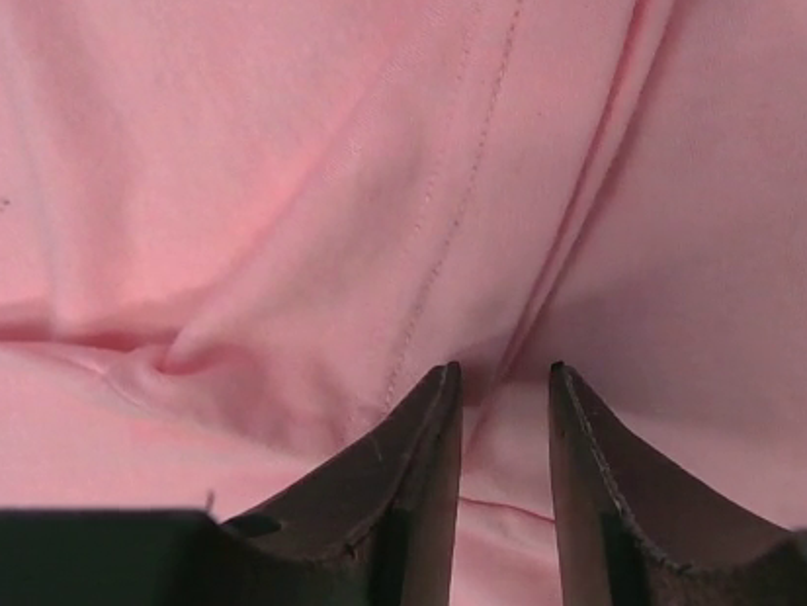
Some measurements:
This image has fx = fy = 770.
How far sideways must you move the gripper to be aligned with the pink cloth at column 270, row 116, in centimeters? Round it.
Approximately 4 centimeters to the left.
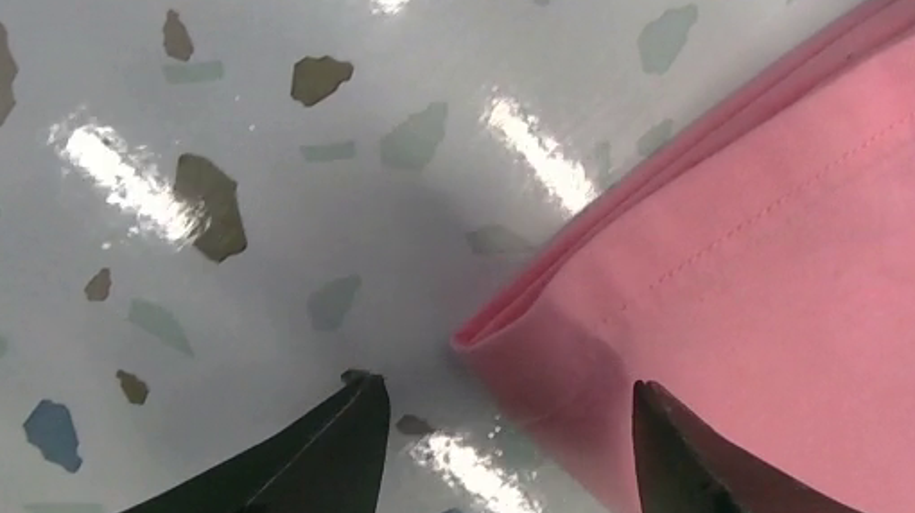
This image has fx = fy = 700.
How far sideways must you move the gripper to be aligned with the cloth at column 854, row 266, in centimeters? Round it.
Approximately 8 centimeters to the right.
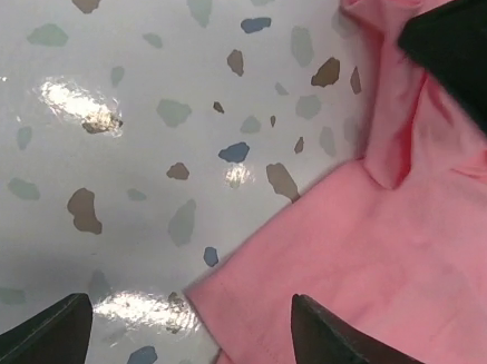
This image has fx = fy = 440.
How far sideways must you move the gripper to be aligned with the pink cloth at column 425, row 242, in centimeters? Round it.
Approximately 14 centimeters to the right.
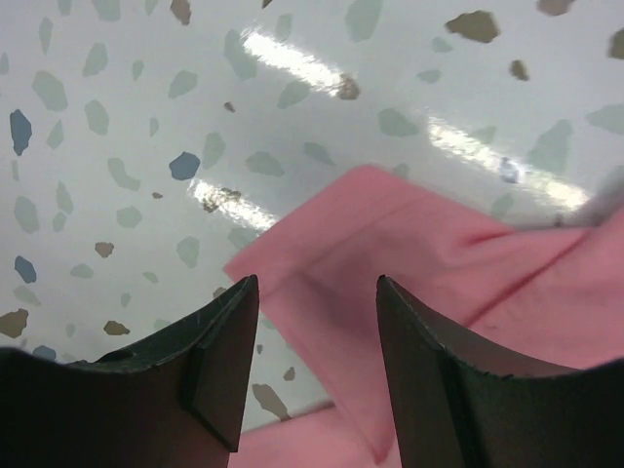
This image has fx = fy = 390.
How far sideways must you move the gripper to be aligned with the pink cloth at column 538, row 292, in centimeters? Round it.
Approximately 9 centimeters to the right.
